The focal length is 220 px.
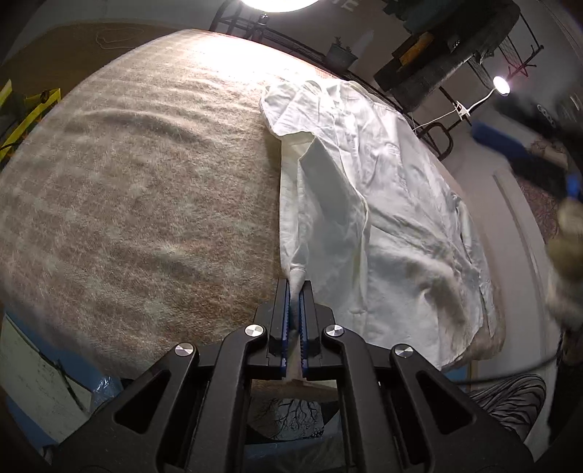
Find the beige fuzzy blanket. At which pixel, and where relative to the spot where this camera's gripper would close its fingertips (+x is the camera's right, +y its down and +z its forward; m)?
[145,204], offset (-0.110, -0.056, 0.011)

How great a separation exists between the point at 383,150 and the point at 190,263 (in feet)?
1.125

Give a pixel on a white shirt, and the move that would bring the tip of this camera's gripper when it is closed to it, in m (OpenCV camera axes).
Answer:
(393, 204), offset (0.137, -0.073, 0.149)

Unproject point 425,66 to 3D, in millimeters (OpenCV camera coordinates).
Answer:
(658, -825, 728)

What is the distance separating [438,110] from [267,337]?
2135 mm

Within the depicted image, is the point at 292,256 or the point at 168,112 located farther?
the point at 168,112

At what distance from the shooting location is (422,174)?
0.438m

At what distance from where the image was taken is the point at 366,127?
0.363 m

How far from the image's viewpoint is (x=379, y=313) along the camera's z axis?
0.193 meters

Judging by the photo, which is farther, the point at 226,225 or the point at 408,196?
the point at 408,196

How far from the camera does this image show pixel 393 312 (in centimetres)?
20.0

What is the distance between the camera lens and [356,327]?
17.3 centimetres

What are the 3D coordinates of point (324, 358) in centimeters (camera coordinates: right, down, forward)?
(1.1, 4.5, 7.0)

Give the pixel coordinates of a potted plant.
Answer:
[340,55]

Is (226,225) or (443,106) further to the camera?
(443,106)

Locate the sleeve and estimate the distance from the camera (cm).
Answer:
(328, 204), 18.4 cm

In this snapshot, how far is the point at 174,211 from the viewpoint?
0.150 meters

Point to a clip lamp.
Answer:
[501, 86]

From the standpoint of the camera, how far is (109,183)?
0.432 feet

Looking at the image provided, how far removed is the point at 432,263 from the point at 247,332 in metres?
0.280

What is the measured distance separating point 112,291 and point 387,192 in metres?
0.319

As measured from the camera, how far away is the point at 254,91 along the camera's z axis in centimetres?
27.4
